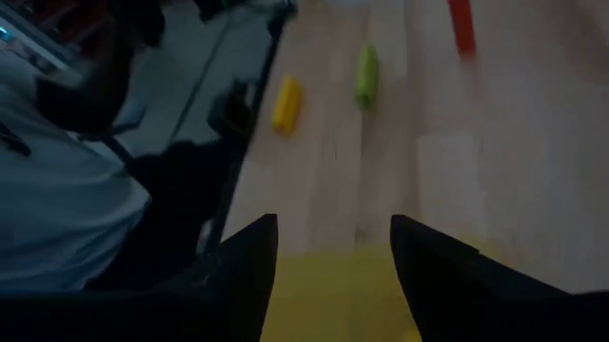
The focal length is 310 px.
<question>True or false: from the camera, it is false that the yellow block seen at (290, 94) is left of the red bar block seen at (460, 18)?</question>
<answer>false</answer>
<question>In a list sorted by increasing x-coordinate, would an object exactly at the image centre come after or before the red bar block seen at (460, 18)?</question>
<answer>before</answer>
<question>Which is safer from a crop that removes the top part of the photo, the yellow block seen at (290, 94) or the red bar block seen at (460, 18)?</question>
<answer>the yellow block</answer>
